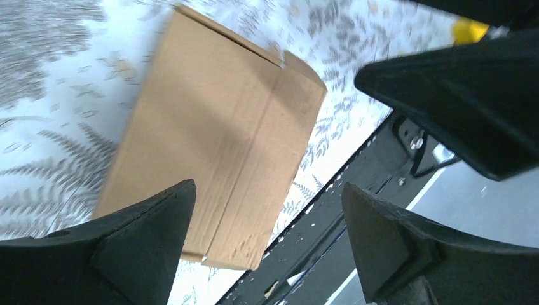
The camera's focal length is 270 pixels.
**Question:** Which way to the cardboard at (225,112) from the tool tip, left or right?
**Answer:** Left.

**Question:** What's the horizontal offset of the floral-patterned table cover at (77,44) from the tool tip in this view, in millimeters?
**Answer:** 150 millimeters left.

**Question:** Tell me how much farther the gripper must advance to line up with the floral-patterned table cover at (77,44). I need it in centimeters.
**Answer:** 12.2 centimeters.

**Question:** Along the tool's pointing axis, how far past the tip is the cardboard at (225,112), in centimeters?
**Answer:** 8.2 centimeters.

